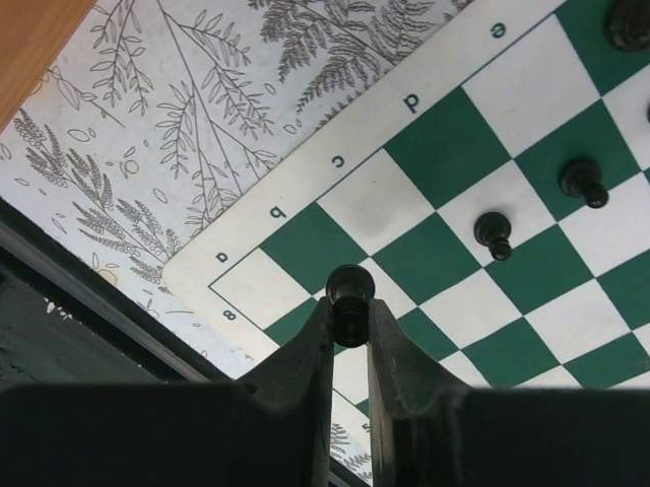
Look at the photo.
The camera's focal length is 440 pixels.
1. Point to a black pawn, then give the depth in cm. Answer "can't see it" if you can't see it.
(x=349, y=289), 16 cm
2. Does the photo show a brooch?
No.
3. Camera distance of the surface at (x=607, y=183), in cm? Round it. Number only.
17
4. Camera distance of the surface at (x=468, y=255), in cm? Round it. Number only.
20
